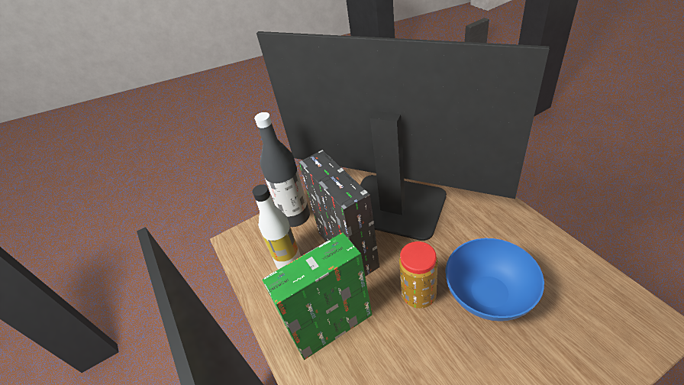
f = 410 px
1. I need the actual distance from pixel (x=459, y=101) to the bowl located at (x=494, y=279), not the on-screen one.
A. 77.5 cm
B. 36.3 cm
B. 36.3 cm
2. Find the depth of the jar located at (x=418, y=274).
A. 34.5 cm
B. 150.8 cm
C. 16.5 cm
D. 72.1 cm
D. 72.1 cm
3. How far into the scene is the box located at (x=321, y=294), counting from the camera?
A. 32.2 cm
B. 66.8 cm
B. 66.8 cm
4. How far does the camera sit from the bottle located at (x=282, y=174)?
A. 159.1 cm
B. 88.1 cm
B. 88.1 cm
5. Which is nearer to the camera, would you say: pixel (x=115, y=231) or pixel (x=430, y=109)?
A. pixel (x=115, y=231)
B. pixel (x=430, y=109)
B. pixel (x=430, y=109)
6. How far is the bowl located at (x=494, y=279) from where the picture was taken?
A. 82.1 cm
B. 56.8 cm
A. 82.1 cm
7. From where the camera sits, does pixel (x=382, y=0) lie nearer than pixel (x=459, y=101)?
A. No
B. Yes
A. No
8. Looking at this photo, what's the depth of pixel (x=626, y=242)?
A. 38.1 cm
B. 83.2 cm
C. 181.6 cm
D. 396.4 cm
C. 181.6 cm
